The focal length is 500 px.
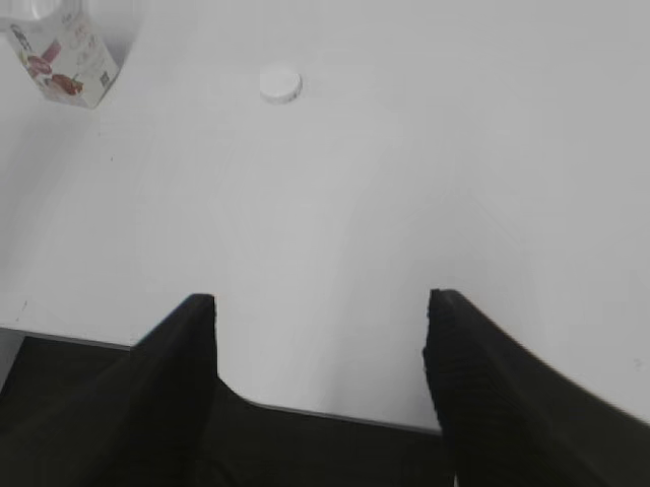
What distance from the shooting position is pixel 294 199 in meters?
0.401

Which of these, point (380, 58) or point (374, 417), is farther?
point (380, 58)

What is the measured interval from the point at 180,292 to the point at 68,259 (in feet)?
0.304

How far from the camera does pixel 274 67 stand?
0.469m

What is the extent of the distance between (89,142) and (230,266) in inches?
6.99

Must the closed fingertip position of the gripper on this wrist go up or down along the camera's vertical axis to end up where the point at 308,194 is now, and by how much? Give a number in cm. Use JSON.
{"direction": "up", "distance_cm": 5.1}

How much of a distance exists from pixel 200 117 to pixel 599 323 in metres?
0.356

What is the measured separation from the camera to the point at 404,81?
458 millimetres

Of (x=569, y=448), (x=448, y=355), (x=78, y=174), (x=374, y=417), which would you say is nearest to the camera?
(x=569, y=448)

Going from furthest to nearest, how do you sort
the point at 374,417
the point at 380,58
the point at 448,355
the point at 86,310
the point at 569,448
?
the point at 380,58, the point at 86,310, the point at 374,417, the point at 448,355, the point at 569,448

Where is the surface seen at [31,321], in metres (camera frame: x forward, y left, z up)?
(0.357, 0.209, -0.068)

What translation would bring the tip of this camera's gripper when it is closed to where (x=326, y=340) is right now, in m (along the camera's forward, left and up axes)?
(0.224, -0.001, -0.054)

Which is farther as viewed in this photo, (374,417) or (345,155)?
(345,155)

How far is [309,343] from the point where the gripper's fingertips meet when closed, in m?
0.230

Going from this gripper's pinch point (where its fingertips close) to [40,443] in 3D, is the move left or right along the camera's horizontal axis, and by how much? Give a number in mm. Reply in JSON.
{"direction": "left", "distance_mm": 36}

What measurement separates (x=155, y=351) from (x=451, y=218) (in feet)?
1.071

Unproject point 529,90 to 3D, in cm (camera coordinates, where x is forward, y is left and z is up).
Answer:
(44.9, -18.1, 12.0)

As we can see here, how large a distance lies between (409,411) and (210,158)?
253 mm

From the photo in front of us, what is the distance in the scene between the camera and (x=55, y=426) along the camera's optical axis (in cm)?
6.9

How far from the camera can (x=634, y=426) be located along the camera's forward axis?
6.8 centimetres

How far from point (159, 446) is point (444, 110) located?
0.406 m

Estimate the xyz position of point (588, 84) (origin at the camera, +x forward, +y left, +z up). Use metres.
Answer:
(0.450, -0.234, 0.126)

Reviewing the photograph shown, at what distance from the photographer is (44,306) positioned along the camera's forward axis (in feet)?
1.187

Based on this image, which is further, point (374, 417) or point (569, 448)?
point (374, 417)

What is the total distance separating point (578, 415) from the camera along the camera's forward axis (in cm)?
7.0

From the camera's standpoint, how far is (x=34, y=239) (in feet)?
1.275

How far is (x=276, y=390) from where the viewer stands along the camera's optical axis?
1.082 feet
